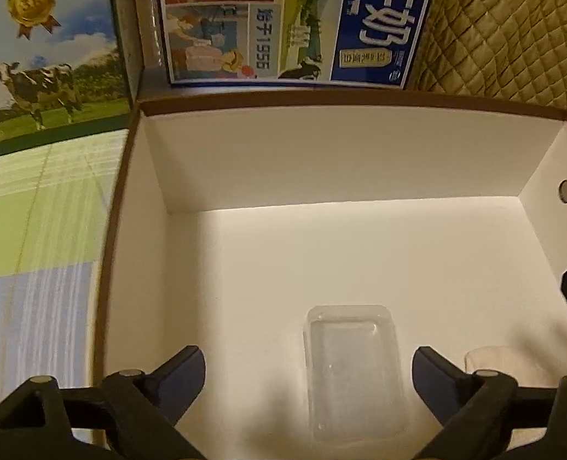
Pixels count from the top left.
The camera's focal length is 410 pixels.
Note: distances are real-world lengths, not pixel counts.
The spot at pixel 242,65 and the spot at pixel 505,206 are 32 cm apart.
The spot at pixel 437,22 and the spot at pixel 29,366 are 55 cm apart.
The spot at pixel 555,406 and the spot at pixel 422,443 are 20 cm apart.
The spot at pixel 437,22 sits 43 cm from the camera.
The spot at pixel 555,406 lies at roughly 7 cm from the camera.
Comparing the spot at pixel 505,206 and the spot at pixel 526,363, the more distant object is the spot at pixel 505,206.
